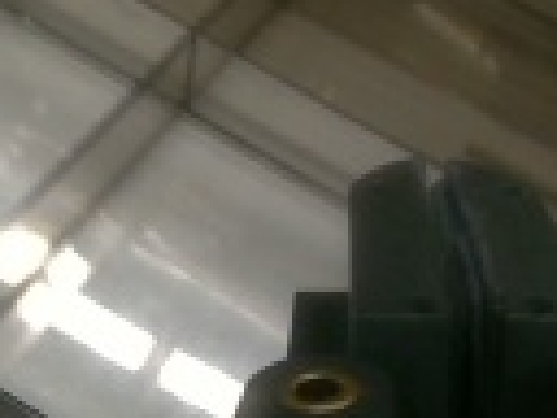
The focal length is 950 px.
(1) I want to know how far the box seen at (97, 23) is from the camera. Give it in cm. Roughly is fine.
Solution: The box seen at (97, 23) appears at a camera distance of 17 centimetres.
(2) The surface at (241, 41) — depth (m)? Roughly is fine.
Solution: The z-distance from the camera to the surface at (241, 41) is 0.17 metres.
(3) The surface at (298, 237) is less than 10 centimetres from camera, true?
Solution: No.
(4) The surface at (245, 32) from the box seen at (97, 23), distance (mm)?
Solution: The surface at (245, 32) and the box seen at (97, 23) are 26 millimetres apart.
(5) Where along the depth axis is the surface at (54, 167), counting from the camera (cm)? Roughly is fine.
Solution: Relative to the camera, the surface at (54, 167) sits at a depth of 15 centimetres.
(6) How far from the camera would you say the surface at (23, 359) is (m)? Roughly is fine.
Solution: Measured from the camera, the surface at (23, 359) is 0.13 metres away.
